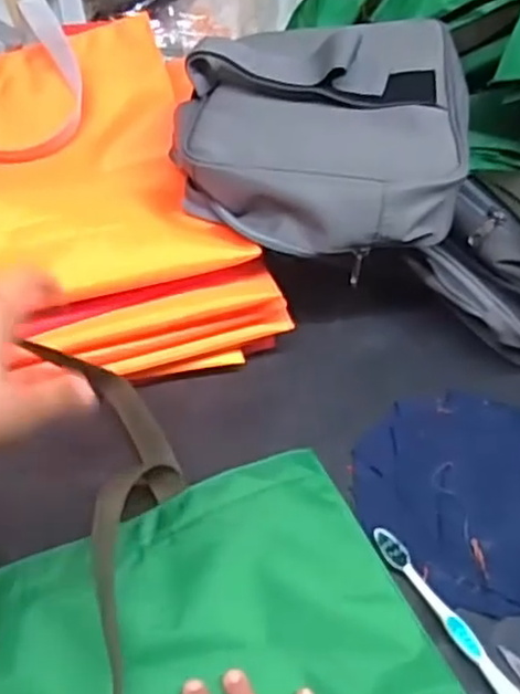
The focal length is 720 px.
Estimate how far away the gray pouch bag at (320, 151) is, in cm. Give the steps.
Endpoints: (174, 137), (468, 137)
True span: about 24.1 cm
Span in the image = 468 - 174 = 294 px
Depth = focal length * true span / span in the image = 720 * 24.1 / 294 = 59.0 cm
